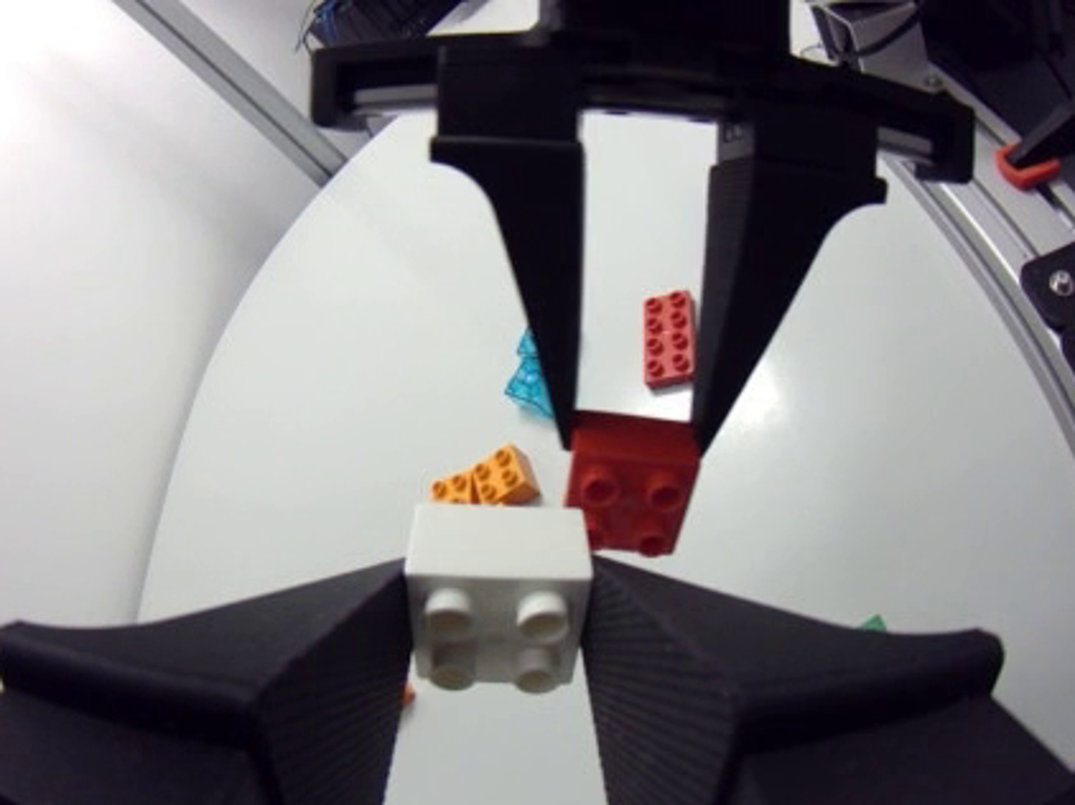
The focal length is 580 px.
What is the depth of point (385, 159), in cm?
80.9
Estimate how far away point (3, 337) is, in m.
0.560
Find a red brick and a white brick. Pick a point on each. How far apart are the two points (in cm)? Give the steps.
Red brick: pixel (633, 485), depth ≈ 13.3 cm
White brick: pixel (500, 599), depth ≈ 9.8 cm
Offset in the image plane ≈ 3.6 cm
Depth offset = 13.3 - 9.8 = 3.5 cm
Straight-line distance = √(offset in the image plane² + depth offset²) = √(3.6² + 3.5²) = 5.0 cm
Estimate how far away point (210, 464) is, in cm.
65.0
